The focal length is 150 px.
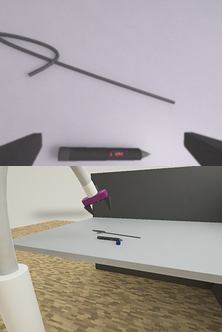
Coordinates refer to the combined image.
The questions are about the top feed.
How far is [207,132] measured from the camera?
31.9cm

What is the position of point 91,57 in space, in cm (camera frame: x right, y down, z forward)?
(-3.8, -4.7, 26.3)

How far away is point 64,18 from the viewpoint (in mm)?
266

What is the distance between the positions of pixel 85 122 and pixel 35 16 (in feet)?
0.669

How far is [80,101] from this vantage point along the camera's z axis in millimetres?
229

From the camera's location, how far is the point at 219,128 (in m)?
0.337

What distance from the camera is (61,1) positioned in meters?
0.275

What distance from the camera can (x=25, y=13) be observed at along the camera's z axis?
23.6cm

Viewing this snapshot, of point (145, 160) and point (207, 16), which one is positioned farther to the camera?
point (207, 16)

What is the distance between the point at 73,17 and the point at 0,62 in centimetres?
15.4

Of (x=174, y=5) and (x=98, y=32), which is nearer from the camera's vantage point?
(x=98, y=32)

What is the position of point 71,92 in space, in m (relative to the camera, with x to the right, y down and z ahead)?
(-0.064, 0.014, 0.228)

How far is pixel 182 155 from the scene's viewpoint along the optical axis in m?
0.278

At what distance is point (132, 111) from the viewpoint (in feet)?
0.864

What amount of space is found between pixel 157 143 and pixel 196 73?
0.205 meters

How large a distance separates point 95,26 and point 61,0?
8.3 centimetres

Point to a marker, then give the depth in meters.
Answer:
(100, 154), 0.202 meters
